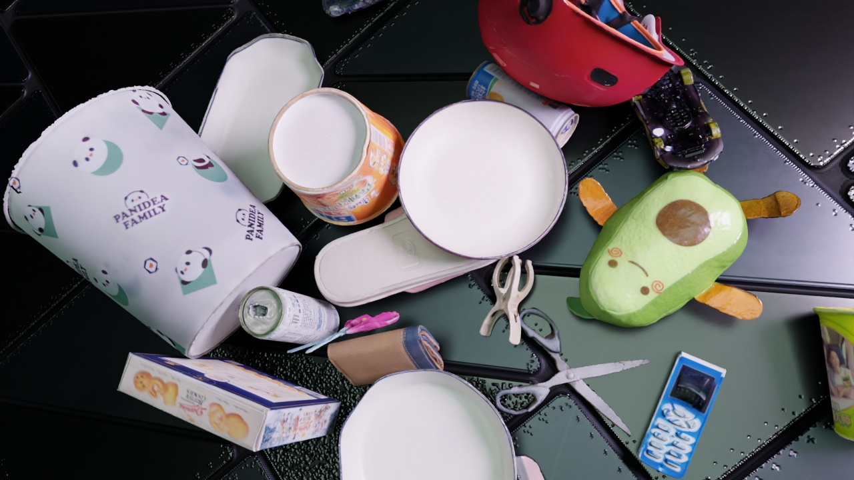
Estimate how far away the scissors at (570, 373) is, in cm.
68.5
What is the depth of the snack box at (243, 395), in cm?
69.5
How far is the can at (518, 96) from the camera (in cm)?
74.7
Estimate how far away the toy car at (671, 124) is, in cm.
68.5
